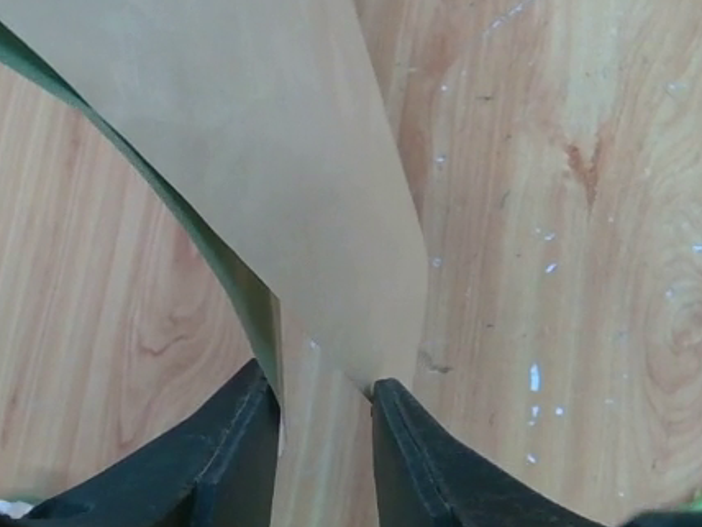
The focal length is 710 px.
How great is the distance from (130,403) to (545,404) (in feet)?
0.557

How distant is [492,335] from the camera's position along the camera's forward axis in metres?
0.248

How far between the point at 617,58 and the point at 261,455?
0.203m

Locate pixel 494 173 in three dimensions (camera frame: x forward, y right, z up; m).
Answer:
(0.263, 0.052, 0.033)

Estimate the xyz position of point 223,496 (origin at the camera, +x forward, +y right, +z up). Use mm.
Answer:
(94, -17, -32)

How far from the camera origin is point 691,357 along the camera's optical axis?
0.225m

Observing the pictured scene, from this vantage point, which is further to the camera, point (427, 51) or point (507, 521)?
point (427, 51)

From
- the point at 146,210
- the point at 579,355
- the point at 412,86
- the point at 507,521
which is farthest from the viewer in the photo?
the point at 146,210

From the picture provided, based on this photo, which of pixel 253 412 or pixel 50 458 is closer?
pixel 253 412

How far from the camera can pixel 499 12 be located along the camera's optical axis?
27.8 centimetres

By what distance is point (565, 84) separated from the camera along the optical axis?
262mm

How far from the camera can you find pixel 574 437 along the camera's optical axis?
0.756ft

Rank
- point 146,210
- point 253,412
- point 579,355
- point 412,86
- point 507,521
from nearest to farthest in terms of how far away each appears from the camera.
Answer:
1. point 507,521
2. point 253,412
3. point 579,355
4. point 412,86
5. point 146,210

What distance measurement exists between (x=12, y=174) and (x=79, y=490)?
0.313 metres

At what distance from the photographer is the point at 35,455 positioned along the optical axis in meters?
0.306

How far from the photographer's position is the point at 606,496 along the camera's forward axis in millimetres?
223

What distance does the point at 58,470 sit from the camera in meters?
0.300

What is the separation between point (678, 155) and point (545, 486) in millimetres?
118

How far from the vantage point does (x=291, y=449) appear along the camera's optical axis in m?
0.265

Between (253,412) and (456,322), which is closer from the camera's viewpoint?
(253,412)

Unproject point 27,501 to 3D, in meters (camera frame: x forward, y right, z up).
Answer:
(0.302, -0.144, -0.106)

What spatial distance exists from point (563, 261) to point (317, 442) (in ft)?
0.359

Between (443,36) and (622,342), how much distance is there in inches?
5.34
